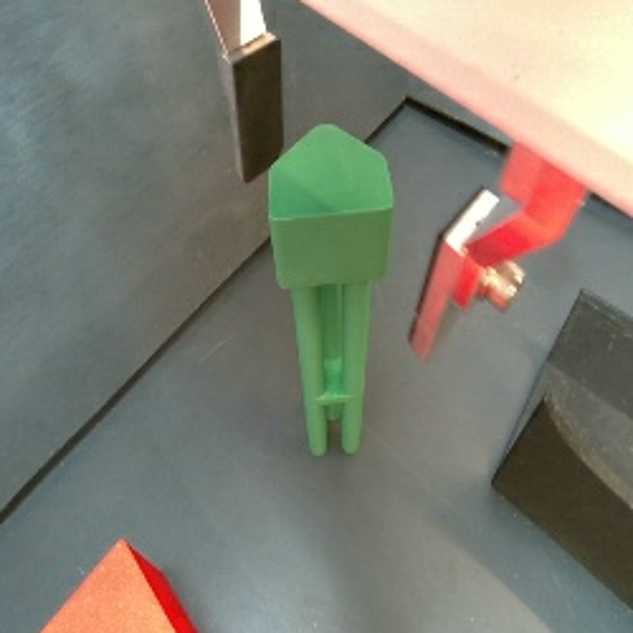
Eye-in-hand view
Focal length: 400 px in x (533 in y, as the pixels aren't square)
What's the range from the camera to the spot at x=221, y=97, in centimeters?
30 cm
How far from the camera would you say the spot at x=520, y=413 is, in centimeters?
25 cm
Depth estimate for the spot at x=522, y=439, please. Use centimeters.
19 cm
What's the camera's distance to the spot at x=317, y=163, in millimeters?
147 mm
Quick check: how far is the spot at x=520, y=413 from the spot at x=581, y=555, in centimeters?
7 cm
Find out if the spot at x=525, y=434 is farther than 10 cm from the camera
yep
